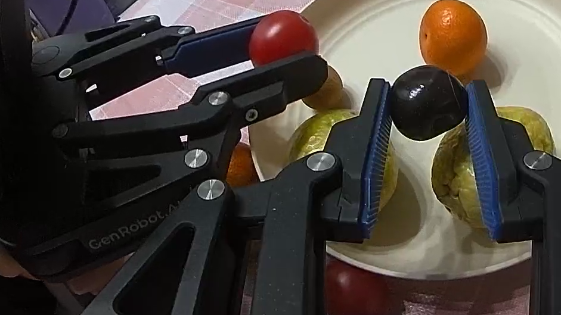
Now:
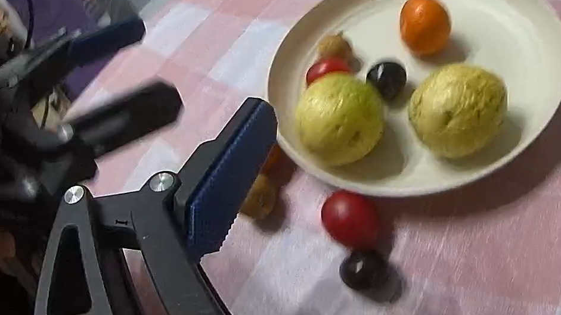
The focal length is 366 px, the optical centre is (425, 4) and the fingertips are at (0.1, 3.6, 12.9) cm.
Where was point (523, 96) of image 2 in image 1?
out of view
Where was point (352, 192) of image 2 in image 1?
[355, 266]
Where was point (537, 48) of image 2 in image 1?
out of view
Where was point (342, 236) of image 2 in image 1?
out of view
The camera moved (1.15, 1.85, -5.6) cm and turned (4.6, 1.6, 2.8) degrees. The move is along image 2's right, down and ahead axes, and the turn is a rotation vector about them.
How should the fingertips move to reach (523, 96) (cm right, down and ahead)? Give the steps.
Same point in image 1: out of view, so can't triangulate
Depth by eye ≈ 21.1 cm
Right of the camera ≈ 5.9 cm
Down from the camera ≈ 5.6 cm
From the fingertips = (right, down, depth) − fingertips = (5.9, 5.6, 21.1) − (0.1, 3.6, 12.9) = (5.8, 2.0, 8.2) cm
Between the fingers? no
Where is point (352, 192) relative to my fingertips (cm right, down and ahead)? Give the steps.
Same point in image 1: (355, 266)
Lens distortion: too large to triangulate
Depth by eye ≈ 16.1 cm
Right of the camera ≈ -3.6 cm
Down from the camera ≈ 9.3 cm
From the fingertips = (right, down, depth) − fingertips = (-3.6, 9.3, 16.1) − (0.1, 3.6, 12.9) = (-3.7, 5.7, 3.2) cm
Between the fingers? no
